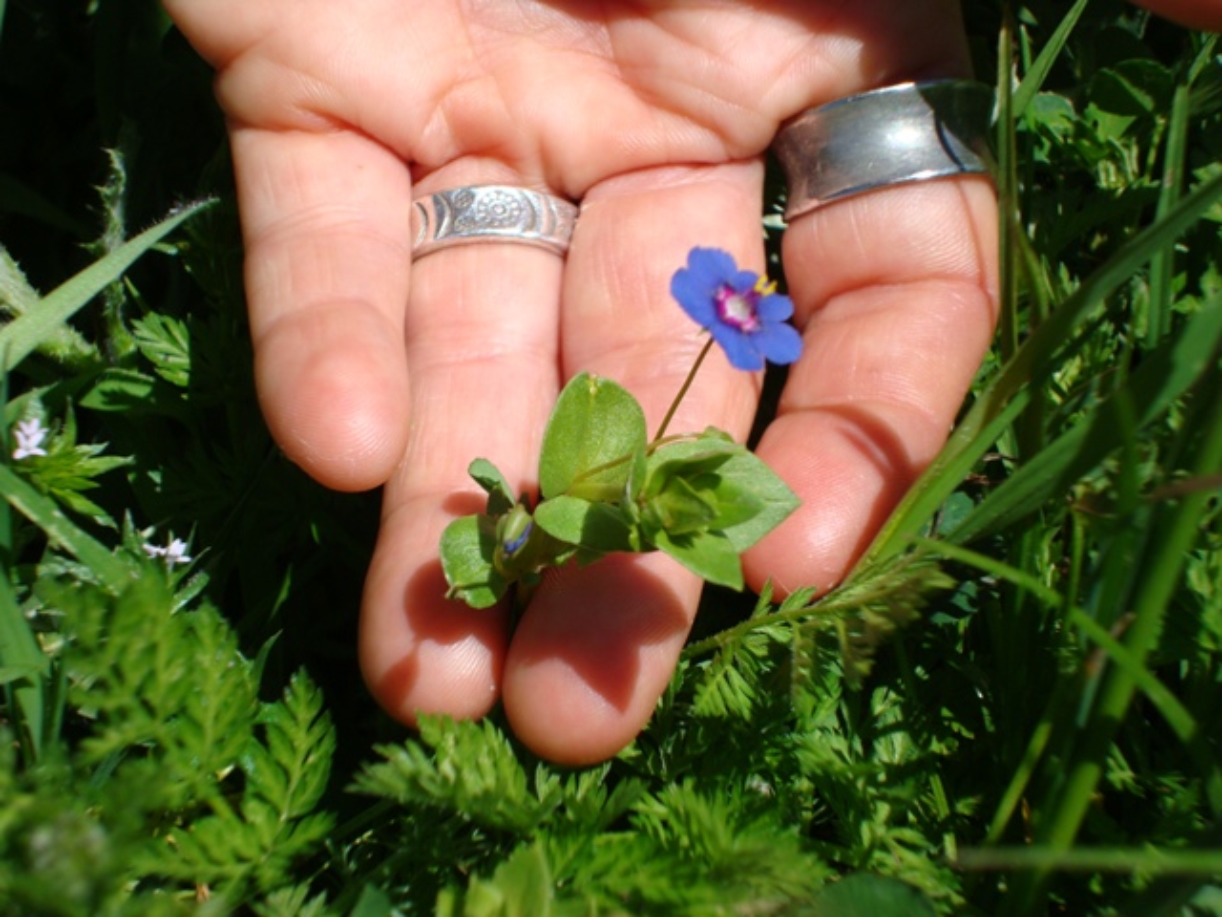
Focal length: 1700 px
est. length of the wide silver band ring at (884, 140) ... 2.3 centimeters
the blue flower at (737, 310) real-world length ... 1.2 centimeters
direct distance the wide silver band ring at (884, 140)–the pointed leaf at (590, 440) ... 5.6 centimeters
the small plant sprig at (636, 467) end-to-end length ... 3.7 centimeters
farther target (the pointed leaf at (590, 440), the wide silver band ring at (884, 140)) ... The wide silver band ring
